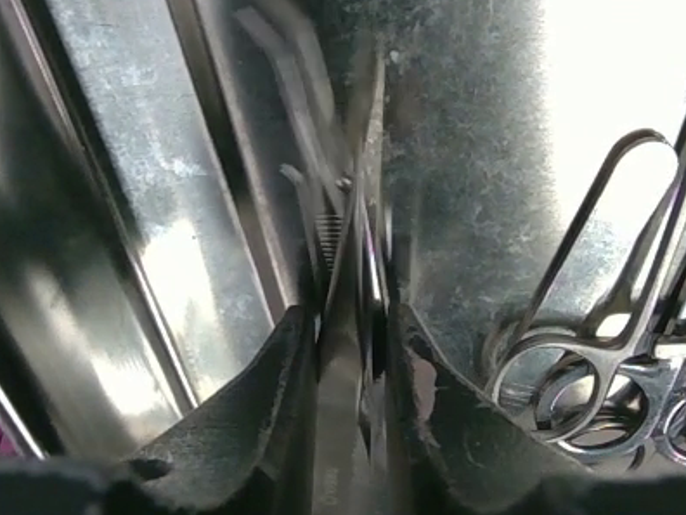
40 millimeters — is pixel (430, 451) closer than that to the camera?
No.
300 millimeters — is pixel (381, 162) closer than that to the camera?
Yes.
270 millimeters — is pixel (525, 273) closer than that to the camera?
Yes.
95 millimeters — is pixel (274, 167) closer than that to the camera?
No.
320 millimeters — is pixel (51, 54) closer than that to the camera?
Yes.
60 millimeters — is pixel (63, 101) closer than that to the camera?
No.
